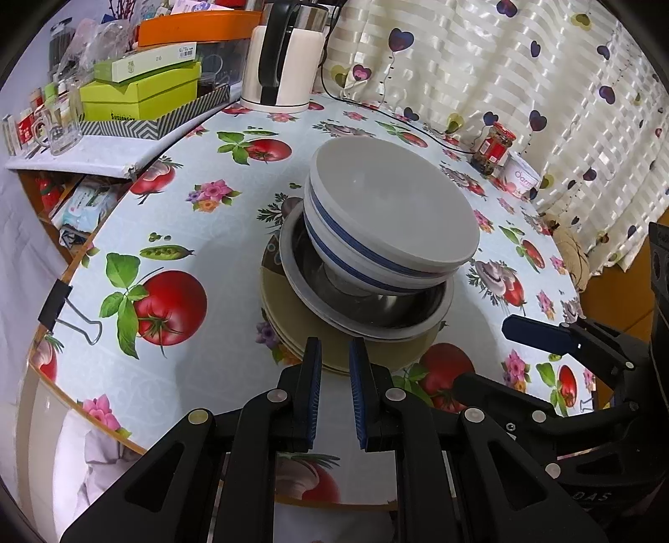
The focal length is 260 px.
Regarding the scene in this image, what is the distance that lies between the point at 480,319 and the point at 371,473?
0.638ft

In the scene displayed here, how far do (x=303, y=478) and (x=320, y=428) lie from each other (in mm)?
39

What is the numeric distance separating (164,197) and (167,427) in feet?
0.76

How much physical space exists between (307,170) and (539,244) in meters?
0.48

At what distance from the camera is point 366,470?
0.14 m

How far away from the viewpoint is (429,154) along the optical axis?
46.4 cm

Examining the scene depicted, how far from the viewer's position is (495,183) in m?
0.51

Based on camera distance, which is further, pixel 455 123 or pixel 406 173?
pixel 455 123

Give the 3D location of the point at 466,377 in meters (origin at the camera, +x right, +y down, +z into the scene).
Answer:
(0.063, 0.046, 0.105)

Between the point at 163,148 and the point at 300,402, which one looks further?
the point at 163,148

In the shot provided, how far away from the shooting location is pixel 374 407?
7.4 centimetres

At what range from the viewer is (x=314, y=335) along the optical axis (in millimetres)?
162

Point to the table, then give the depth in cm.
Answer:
(218, 259), 20.9 cm

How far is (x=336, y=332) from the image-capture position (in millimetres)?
167

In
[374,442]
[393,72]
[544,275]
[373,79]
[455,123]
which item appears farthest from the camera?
[455,123]

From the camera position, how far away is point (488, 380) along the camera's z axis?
98mm

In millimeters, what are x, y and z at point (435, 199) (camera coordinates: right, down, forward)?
(71, -56, 162)

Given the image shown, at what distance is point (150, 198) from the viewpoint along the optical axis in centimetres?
22.5
